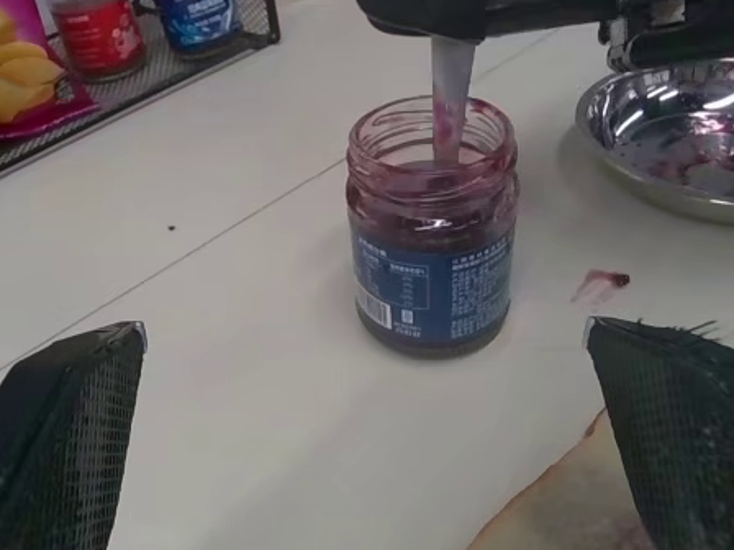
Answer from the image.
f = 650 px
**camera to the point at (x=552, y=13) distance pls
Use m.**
0.188

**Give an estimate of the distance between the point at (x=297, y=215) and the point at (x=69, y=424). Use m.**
0.262

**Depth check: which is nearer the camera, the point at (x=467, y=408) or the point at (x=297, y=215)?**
point at (x=467, y=408)

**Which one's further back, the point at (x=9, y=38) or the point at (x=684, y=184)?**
point at (x=9, y=38)

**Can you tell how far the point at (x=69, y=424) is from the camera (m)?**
0.068

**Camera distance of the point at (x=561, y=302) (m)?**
0.266

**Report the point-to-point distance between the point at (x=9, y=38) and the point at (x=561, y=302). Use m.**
0.334

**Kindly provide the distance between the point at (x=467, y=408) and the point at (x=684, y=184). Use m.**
0.162

